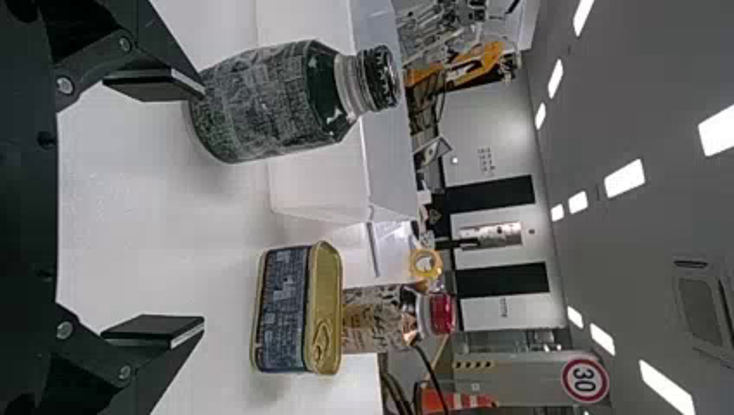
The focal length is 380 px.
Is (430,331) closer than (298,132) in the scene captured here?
No

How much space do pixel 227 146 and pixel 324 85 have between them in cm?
7.8

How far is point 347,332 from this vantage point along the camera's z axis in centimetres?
33.1

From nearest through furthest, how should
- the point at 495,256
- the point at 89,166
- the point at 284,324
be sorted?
the point at 89,166, the point at 284,324, the point at 495,256

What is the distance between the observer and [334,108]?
220mm

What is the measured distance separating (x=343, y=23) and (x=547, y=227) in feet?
23.13

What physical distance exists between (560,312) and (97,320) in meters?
7.44

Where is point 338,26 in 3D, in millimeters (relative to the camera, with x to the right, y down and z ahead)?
(-31, -164, 342)

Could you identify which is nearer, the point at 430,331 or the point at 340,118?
the point at 340,118

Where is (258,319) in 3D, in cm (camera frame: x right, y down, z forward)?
(-8.3, 8.2, 27.2)

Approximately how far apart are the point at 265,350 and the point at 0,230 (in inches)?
8.50

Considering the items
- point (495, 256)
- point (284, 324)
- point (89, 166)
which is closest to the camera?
point (89, 166)

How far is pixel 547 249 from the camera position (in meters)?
6.67

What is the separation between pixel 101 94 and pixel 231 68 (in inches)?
2.70

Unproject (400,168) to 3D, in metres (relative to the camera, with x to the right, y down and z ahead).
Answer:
(0.036, -0.048, 0.489)

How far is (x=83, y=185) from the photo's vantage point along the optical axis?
0.17 meters

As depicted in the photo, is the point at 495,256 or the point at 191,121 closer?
the point at 191,121

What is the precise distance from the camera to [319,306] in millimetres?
280

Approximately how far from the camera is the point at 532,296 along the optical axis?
653.4 cm

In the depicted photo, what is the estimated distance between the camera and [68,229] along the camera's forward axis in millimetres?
165

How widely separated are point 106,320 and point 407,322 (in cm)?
21.8

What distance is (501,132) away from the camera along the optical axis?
675.2cm

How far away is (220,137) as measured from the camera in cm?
23.8
